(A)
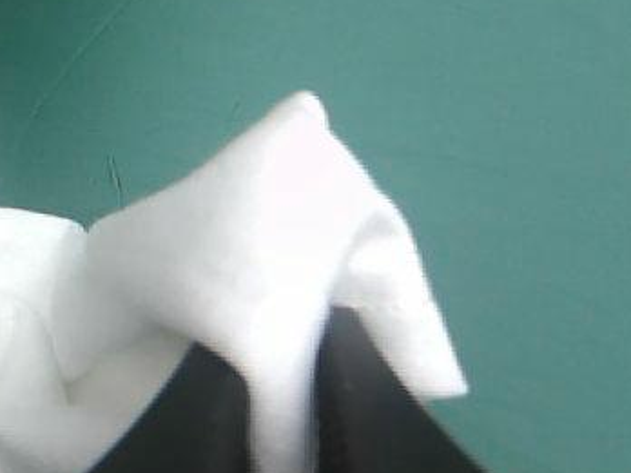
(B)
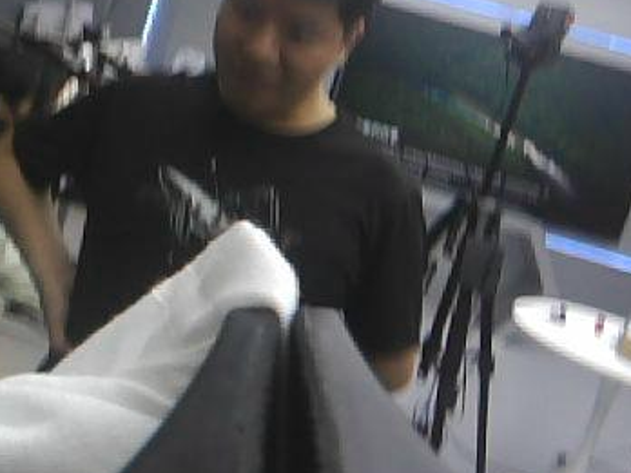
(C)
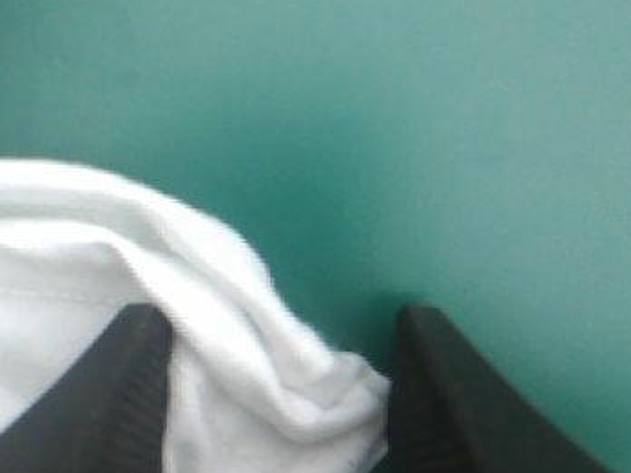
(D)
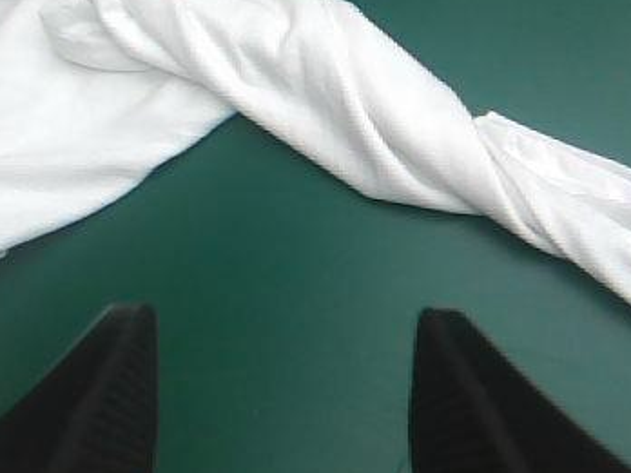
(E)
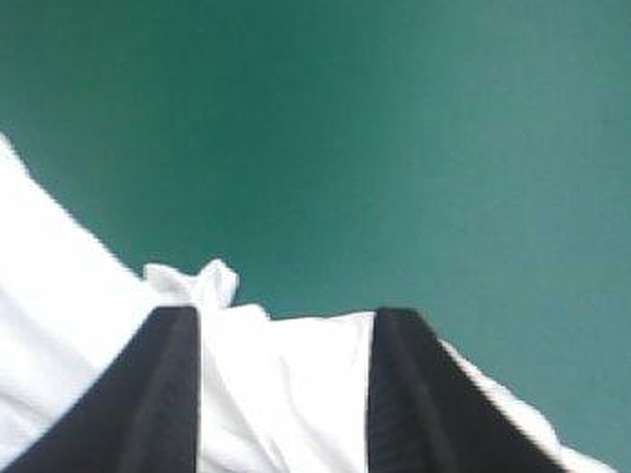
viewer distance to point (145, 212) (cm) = 49.1
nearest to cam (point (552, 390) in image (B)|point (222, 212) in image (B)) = point (222, 212) in image (B)
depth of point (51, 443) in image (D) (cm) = 8.5
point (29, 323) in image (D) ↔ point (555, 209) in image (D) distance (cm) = 25.8
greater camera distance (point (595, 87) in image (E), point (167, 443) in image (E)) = point (595, 87) in image (E)
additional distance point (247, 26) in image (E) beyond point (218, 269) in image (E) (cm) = 7.1
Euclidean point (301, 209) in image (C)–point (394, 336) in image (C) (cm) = 2.1
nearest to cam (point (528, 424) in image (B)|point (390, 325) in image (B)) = point (390, 325) in image (B)
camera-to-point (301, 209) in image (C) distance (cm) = 12.5
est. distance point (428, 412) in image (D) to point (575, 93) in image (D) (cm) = 35.7
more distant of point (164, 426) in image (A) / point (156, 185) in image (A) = point (156, 185) in image (A)
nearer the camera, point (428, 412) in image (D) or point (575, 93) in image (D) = point (428, 412) in image (D)
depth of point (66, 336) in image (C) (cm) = 12.3
